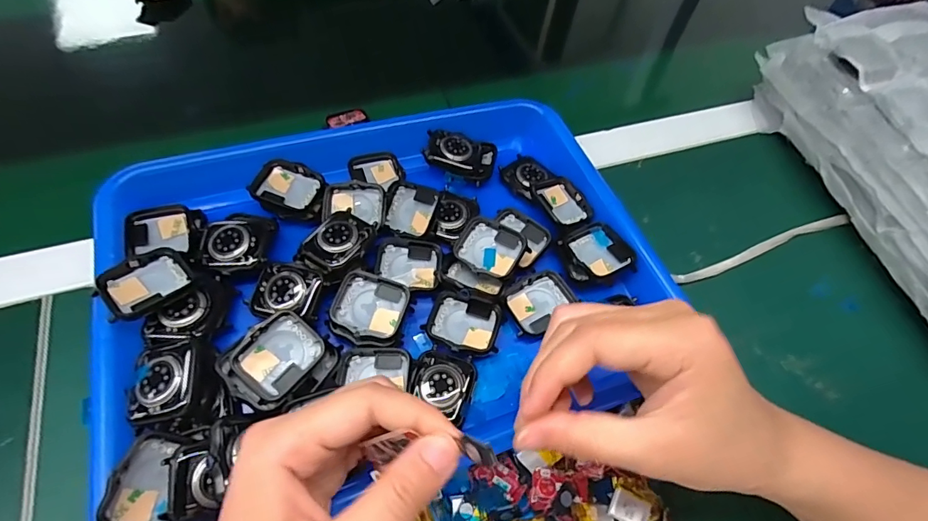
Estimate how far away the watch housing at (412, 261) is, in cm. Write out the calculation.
Edge pixels: (376, 264), (440, 264)
Physical span: about 4.2 cm
Apparent span = 440 - 376 = 64 px
Focal length: about 460 px
Distance = focal length * physical span / apparent span = 460 * 4.2 / 64 = 30.2 cm
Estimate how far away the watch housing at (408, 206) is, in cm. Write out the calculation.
Edge pixels: (417, 184), (404, 235)
Physical span: about 3.6 cm
Apparent span = sqrt((417 - 404)^2 + (235 - 184)^2) = 53 px
Distance = focal length * physical span / apparent span = 460 * 3.6 / 53 = 31.2 cm
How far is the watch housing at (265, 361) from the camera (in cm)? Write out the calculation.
Edge pixels: (231, 395), (307, 323)
Physical span: about 5.6 cm
Apparent span = sqrt((307 - 231)^2 + (395 - 323)^2) = 105 px
Distance = focal length * physical span / apparent span = 460 * 5.6 / 105 = 24.5 cm
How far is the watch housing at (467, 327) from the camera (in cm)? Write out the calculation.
Edge pixels: (429, 315), (498, 332)
Physical span: about 4.4 cm
Apparent span = sqrt((498 - 429)^2 + (332 - 315)^2) = 71 px
Distance = focal length * physical span / apparent span = 460 * 4.4 / 71 = 28.5 cm
